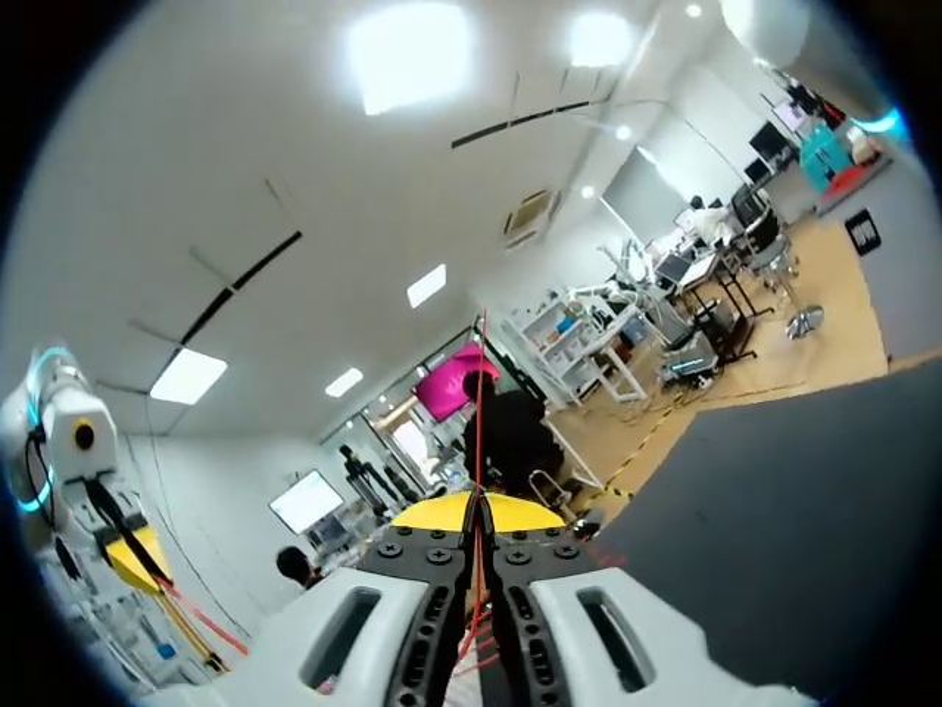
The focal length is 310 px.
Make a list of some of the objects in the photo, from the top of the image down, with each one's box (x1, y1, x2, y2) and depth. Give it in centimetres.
- laptop: [656, 253, 692, 286]; 194.9 cm
- white desk: [580, 305, 648, 402]; 286.6 cm
- pink screen: [415, 343, 499, 421]; 232.5 cm
- white monitor: [269, 471, 343, 535]; 205.7 cm

